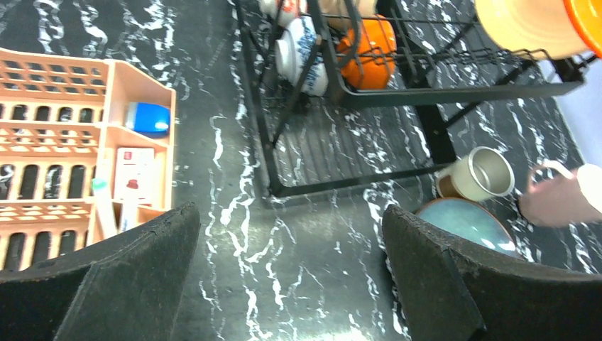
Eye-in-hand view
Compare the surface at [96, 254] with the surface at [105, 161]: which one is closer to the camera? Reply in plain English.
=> The nearer to the camera, of the surface at [96, 254] and the surface at [105, 161], is the surface at [96, 254].
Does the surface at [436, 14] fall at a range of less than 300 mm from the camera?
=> no
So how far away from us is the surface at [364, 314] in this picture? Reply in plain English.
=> Seen from the camera, the surface at [364, 314] lies at a depth of 406 mm.
